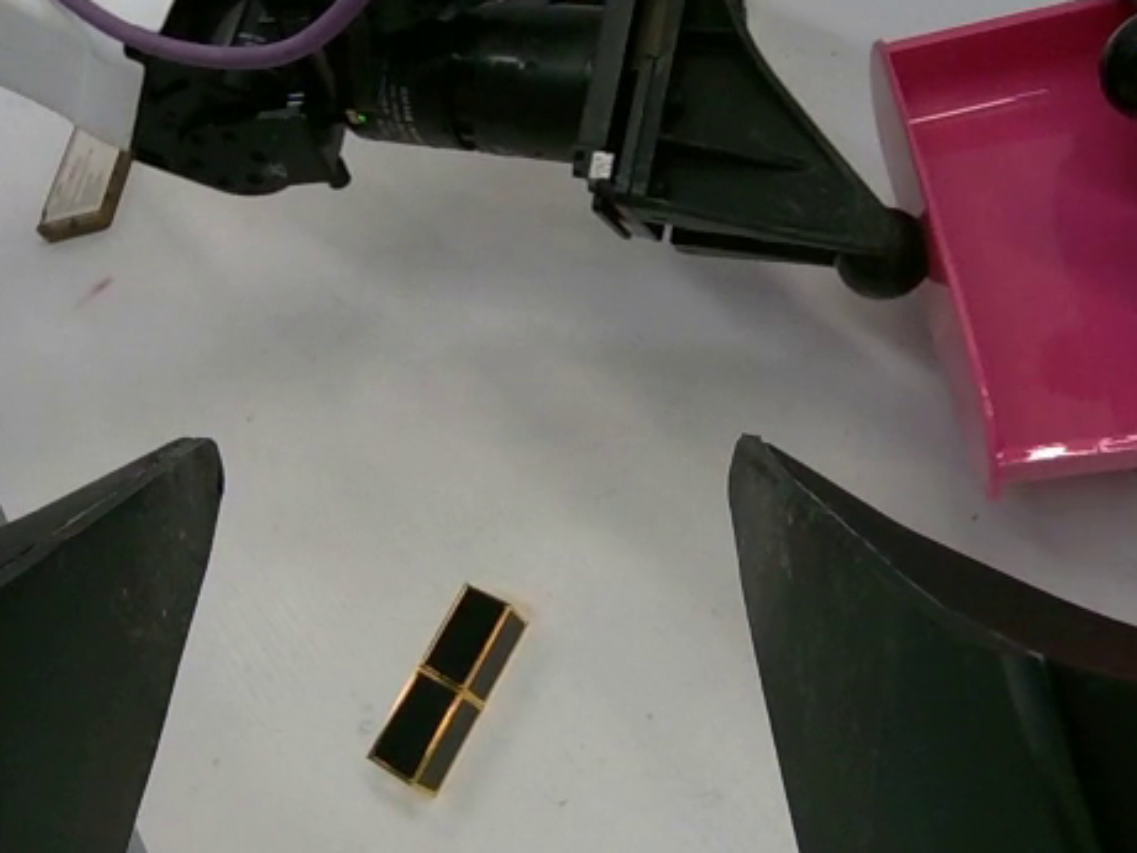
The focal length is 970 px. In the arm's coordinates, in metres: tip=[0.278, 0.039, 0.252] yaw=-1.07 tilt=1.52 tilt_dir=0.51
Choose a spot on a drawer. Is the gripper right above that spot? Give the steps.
Drawer: pixel (1078, 258)
Going straight down, the gripper lands at: (699, 796)
Gap right in the image ≈ 0.152 m
Gap up in the image ≈ 0.140 m
Image right, in the arm's axes = (cos(yaw), sin(yaw)) = (cos(-1.07), sin(-1.07)) = (0.480, -0.877)
Image up, in the arm's axes = (-sin(yaw), cos(yaw)) = (0.877, 0.480)
Move = gap right × image right + gap up × image up = 0.152 × (0.480, -0.877) + 0.140 × (0.877, 0.480) = (0.196, -0.066) m
Goal = tip + move = (0.278, 0.039) + (0.196, -0.066) = (0.474, -0.027) m
Distance to move = √(0.196² + (-0.066)²) = 0.207 m
Lined up (within 0.02 m)? 0.207 ≥ 0.02, so no
